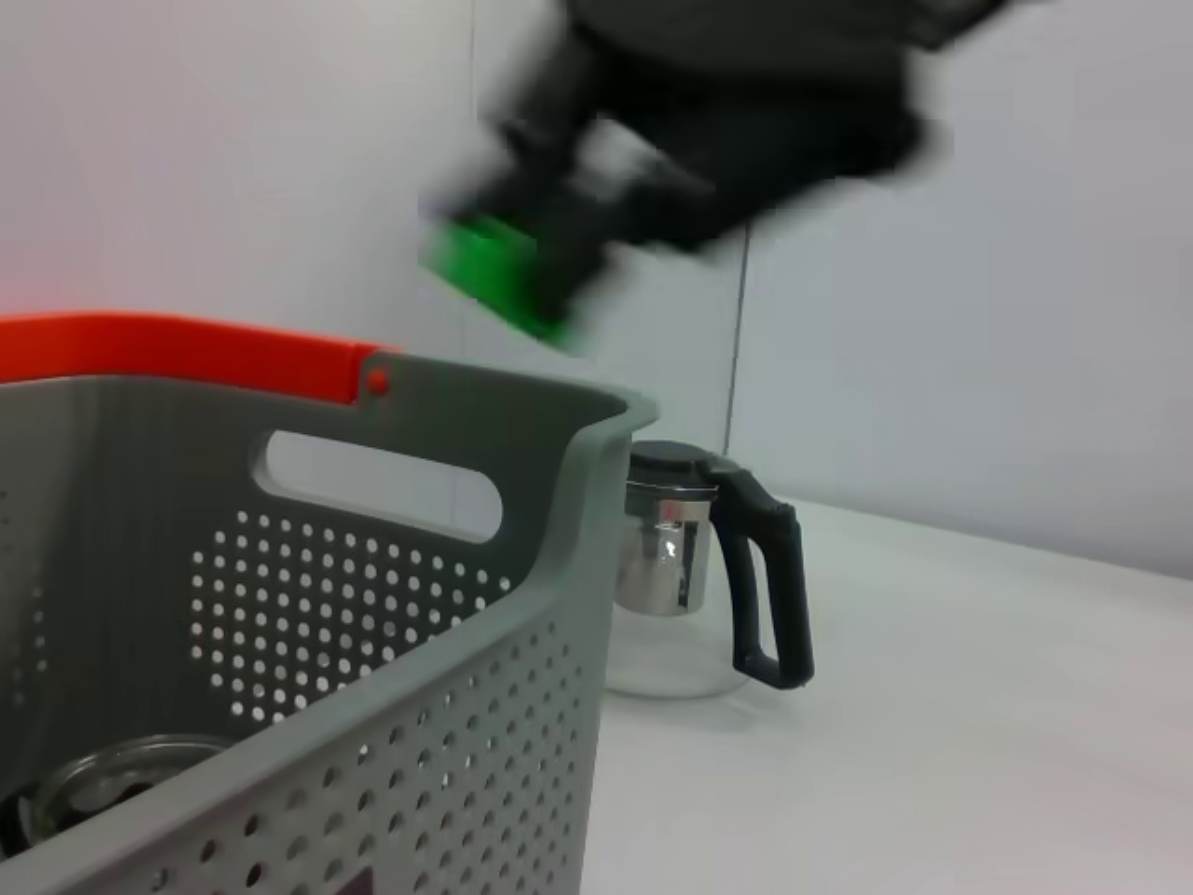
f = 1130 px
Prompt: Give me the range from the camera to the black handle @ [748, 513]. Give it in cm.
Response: 56 cm

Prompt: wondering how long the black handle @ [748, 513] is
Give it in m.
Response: 0.11 m

